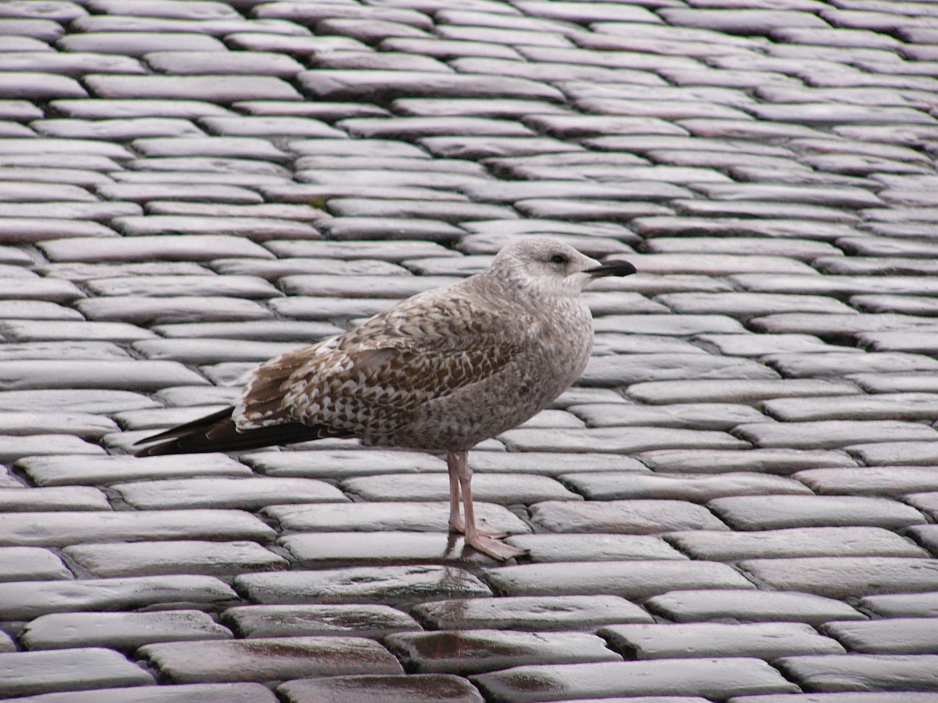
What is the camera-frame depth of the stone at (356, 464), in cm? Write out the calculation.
Opposite edges: (244, 463), (445, 463)
Physical size parallel to the image plane ~ 21.5 cm
Size in the image = 445 - 244 = 201 px
Focal length ~ 7310 px
Depth = focal length * physical size / size in the image = 7310 * 21.5 / 201 = 781.9 cm
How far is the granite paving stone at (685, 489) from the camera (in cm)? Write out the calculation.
Opposite edges: (569, 487), (808, 487)
Physical size parallel to the image plane ~ 25.3 cm
Size in the image = 808 - 569 = 239 px
Depth = focal length * physical size / size in the image = 7310 * 25.3 / 239 = 773.8 cm
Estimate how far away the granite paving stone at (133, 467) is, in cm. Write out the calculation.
Opposite edges: (25, 470), (250, 468)
Physical size parallel to the image plane ~ 23.9 cm
Size in the image = sqrt((250 - 25)**2 + (470 - 468)**2) = 225 px
Depth = focal length * physical size / size in the image = 7310 * 23.9 / 225 = 776.5 cm
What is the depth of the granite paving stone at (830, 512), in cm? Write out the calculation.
Opposite edges: (716, 512), (920, 512)
Physical size parallel to the image plane ~ 20.3 cm
Size in the image = 920 - 716 = 204 px
Depth = focal length * physical size / size in the image = 7310 * 20.3 / 204 = 727.4 cm
